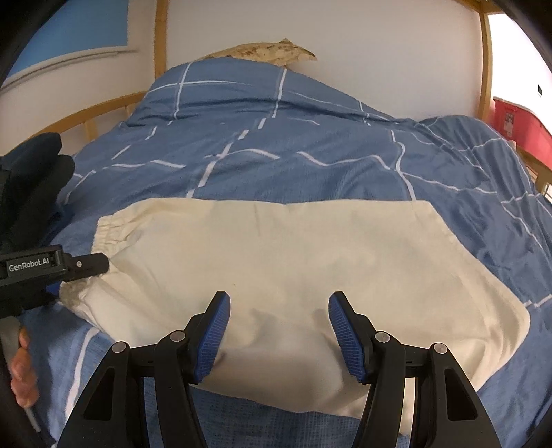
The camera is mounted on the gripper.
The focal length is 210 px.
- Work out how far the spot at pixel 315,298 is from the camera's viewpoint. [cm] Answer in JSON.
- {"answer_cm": 14.1}
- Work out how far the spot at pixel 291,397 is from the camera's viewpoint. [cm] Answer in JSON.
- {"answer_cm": 9.3}
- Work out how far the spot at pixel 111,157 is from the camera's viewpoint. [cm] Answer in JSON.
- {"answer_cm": 36.0}
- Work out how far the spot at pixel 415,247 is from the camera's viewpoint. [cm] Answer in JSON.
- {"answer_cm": 18.0}
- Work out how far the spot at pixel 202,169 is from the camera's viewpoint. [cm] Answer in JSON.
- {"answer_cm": 27.8}
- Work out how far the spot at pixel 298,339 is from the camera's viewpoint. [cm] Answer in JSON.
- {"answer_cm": 11.6}
